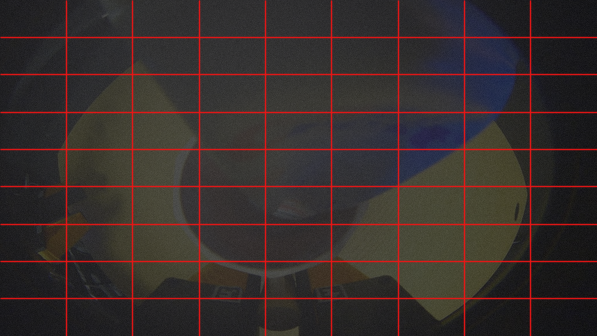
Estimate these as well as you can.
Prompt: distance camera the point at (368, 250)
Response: Somewhere near 16 centimetres.

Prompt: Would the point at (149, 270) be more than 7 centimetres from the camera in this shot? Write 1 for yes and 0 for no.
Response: 1

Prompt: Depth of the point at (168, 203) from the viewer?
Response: About 17 centimetres from the camera.

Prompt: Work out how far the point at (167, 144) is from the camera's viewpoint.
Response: The depth is 19 centimetres.

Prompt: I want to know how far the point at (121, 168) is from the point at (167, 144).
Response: About 10 centimetres, straight-line.

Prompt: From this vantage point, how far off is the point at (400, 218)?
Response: About 17 centimetres from the camera.

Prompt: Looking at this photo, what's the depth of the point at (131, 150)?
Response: That's 19 centimetres.

